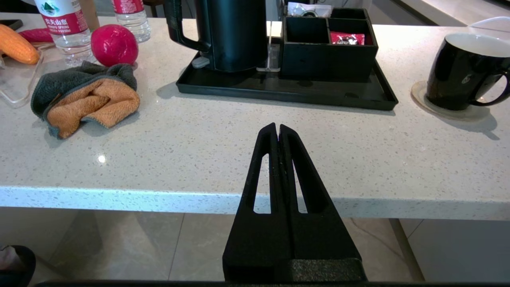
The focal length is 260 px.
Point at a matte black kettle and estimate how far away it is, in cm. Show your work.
Pixel: (235, 34)
Edge pixels: (169, 36), (266, 36)
Size in the image = 266 − 169 = 97 px
Real size ≈ 16.8 cm
Depth = focal length × real size ÷ size in the image = 260 × 16.8 ÷ 97 = 45.0 cm
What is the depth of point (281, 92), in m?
0.419
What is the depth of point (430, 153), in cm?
34.3
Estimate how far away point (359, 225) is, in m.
1.213
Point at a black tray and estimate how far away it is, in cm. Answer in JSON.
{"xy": [287, 89], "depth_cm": 45.1}
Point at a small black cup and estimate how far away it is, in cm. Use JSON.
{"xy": [462, 73], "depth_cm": 37.0}
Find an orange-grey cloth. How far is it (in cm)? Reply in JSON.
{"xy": [87, 97], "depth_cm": 37.5}
